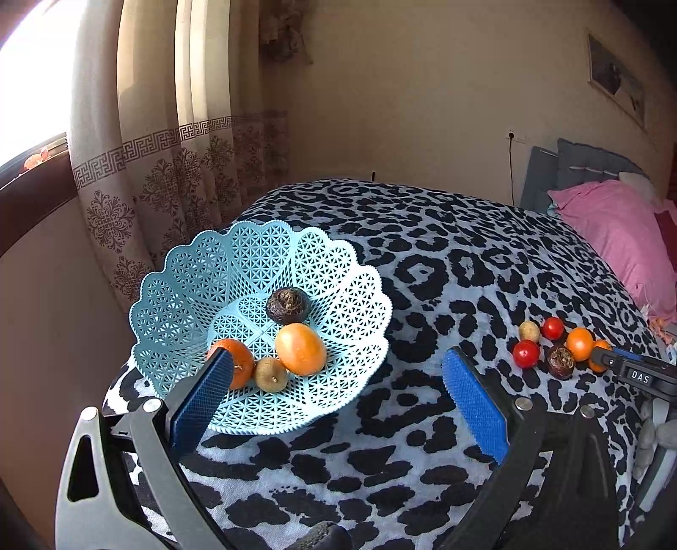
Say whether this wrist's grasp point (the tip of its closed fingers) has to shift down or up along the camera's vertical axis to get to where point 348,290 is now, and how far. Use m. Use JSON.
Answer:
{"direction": "up", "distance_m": 0.022}

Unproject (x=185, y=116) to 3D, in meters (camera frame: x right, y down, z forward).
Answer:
(-0.437, -0.470, 0.557)

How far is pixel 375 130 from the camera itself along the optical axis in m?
1.441

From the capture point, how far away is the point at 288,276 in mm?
279

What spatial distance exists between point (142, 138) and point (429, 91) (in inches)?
61.11

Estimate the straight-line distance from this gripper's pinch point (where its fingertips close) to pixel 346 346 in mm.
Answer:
90

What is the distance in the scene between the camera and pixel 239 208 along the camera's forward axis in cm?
105.6

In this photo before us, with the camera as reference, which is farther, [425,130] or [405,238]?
[425,130]

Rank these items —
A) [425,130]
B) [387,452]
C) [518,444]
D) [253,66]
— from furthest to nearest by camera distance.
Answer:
[425,130] → [253,66] → [387,452] → [518,444]

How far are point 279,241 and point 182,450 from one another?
9.53 inches

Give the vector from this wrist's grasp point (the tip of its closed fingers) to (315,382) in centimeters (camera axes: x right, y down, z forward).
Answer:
(-1.6, 4.9, 6.6)

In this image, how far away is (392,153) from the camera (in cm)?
151.1

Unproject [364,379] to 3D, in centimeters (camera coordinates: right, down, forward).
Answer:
(1.9, 6.7, 16.1)

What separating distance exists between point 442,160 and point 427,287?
1.526m

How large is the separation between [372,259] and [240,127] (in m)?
1.092

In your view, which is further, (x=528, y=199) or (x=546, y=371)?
(x=528, y=199)

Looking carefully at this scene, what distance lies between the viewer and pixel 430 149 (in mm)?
1451

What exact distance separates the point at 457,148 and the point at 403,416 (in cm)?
171.7

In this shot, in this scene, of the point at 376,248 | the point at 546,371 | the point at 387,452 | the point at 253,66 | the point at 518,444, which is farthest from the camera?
the point at 253,66

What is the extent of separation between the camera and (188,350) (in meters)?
0.196

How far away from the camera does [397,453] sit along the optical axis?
153 mm

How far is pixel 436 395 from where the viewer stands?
0.626ft

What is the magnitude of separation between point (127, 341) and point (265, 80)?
1.593 metres

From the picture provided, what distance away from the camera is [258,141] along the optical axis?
3.878 feet

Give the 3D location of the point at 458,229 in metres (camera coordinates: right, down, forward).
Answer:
(0.210, -0.082, 0.407)

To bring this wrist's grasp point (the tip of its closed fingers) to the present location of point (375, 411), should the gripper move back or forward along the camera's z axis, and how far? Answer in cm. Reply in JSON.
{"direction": "forward", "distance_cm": 5.2}

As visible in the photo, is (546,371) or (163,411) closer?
(163,411)
